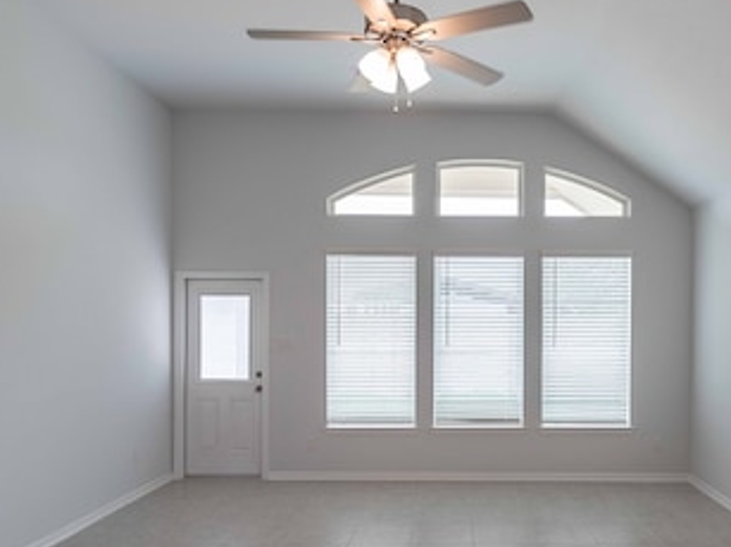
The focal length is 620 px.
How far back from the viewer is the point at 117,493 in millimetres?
5156

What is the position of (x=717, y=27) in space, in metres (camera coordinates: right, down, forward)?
(1.95, -1.35, 3.28)

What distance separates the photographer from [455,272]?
232 inches

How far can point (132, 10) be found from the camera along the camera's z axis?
4.37 metres

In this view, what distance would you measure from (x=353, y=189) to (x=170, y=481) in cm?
322

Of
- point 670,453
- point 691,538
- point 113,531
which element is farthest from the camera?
point 670,453

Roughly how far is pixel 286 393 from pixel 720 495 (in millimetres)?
3966

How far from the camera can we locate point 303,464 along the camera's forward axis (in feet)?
19.3

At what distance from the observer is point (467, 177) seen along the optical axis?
597cm

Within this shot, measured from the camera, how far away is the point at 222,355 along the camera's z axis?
20.1 feet

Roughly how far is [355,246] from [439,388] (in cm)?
157

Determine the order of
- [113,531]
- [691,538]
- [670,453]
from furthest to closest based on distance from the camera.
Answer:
[670,453]
[113,531]
[691,538]

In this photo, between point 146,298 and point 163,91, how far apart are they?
1.80 meters

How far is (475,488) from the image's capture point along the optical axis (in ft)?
17.5

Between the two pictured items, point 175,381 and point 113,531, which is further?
point 175,381

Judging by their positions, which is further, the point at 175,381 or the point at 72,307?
the point at 175,381

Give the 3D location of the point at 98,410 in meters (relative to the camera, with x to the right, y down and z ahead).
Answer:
(-1.95, 1.05, 4.93)

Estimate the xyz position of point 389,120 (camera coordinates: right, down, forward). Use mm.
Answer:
(274, -1428, 6037)

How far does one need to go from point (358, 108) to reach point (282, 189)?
3.41 ft

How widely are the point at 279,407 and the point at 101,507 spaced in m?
1.66

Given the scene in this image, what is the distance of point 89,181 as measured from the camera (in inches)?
196

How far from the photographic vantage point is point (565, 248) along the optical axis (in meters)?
5.73
